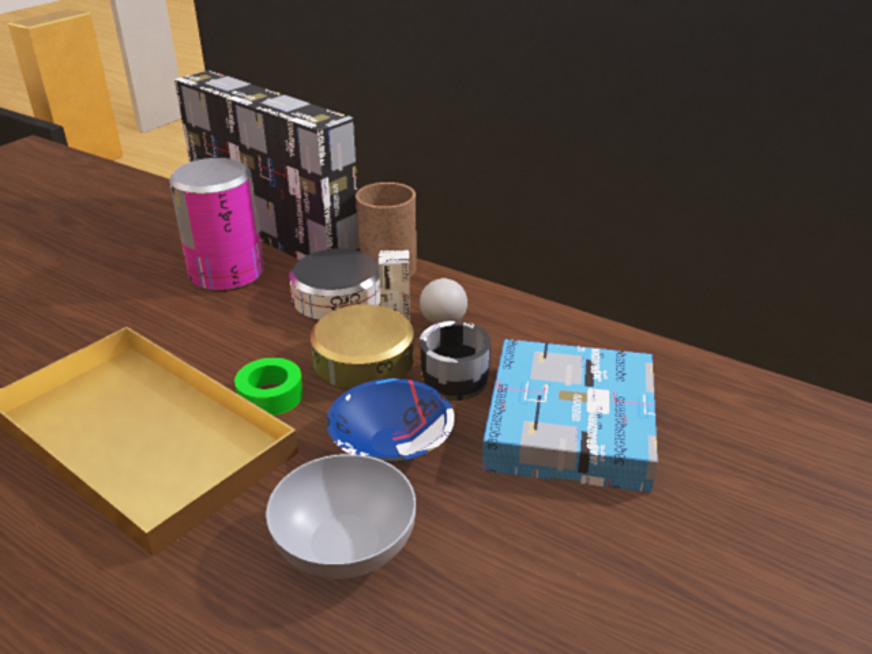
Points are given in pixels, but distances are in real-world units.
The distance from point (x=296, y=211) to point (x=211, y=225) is 9.3 centimeters.
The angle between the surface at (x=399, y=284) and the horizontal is 90°.
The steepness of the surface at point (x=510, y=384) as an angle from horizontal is 0°.
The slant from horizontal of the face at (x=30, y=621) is 0°.
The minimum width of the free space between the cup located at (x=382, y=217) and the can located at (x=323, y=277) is 0.5 centimeters.
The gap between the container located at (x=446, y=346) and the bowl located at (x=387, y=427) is 1.6 centimeters.
